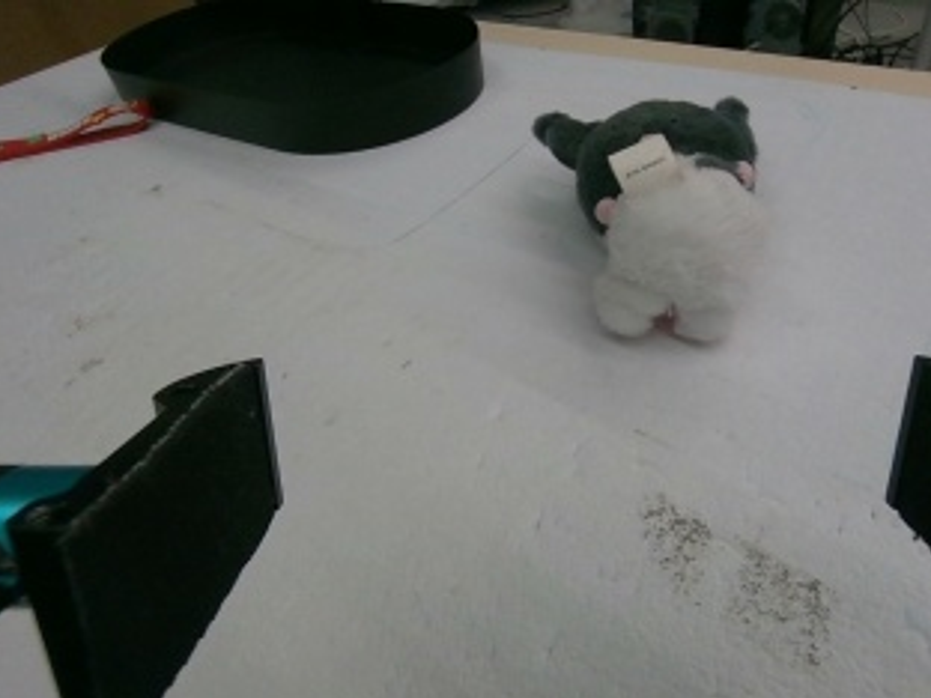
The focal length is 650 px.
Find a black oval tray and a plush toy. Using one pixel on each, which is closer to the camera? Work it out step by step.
Black oval tray: pixel (308, 79), depth: about 44.8 cm
Plush toy: pixel (681, 225), depth: about 18.9 cm
Depths: 18.9 < 44.8
Closer: plush toy
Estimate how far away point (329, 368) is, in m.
0.23
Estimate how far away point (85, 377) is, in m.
0.24
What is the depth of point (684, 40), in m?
1.45
